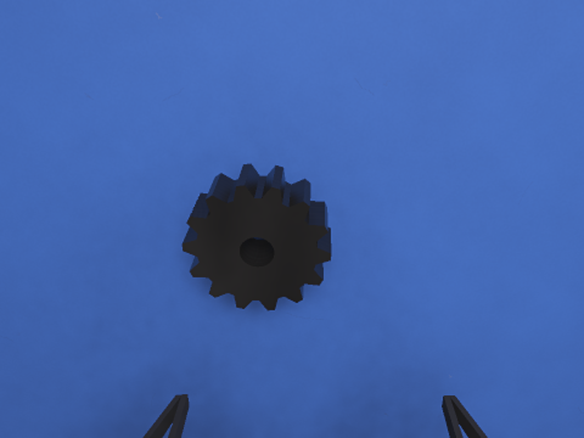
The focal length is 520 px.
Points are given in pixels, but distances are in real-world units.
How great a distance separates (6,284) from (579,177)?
20.9 cm

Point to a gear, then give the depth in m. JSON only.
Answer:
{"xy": [268, 219], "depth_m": 0.161}

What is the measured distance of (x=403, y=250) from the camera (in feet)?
0.60

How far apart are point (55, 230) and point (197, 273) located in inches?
2.22

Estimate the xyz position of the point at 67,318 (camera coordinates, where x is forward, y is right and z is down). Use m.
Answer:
(0.207, -0.088, 0.039)

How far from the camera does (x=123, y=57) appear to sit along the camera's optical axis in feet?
0.51

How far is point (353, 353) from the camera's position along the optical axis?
0.686 ft

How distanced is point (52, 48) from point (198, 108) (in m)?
0.04

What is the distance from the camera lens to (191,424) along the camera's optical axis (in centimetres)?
23.4

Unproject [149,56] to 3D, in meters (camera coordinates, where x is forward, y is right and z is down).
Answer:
(0.155, -0.042, -0.048)

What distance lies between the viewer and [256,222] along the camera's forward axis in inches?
6.37

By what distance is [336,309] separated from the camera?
0.651 ft

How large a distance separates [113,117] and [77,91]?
1.3cm

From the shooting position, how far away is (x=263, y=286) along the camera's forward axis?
0.571 ft

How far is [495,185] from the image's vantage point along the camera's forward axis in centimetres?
17.0
